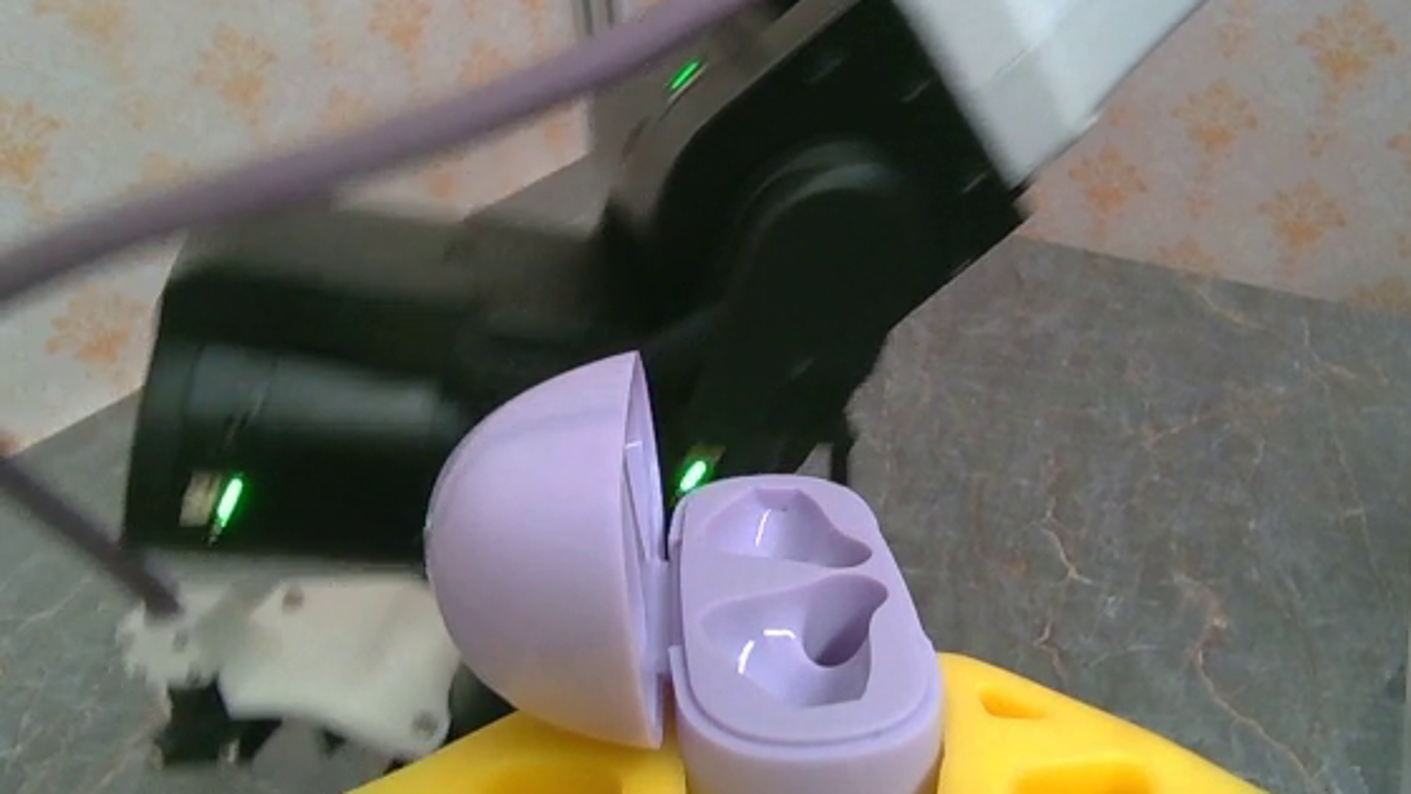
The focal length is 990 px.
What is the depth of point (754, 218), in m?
0.16
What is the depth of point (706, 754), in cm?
6.6
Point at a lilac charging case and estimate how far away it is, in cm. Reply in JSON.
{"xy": [769, 611], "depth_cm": 7.5}
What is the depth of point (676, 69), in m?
0.18
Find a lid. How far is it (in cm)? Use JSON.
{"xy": [545, 523], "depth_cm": 6.6}
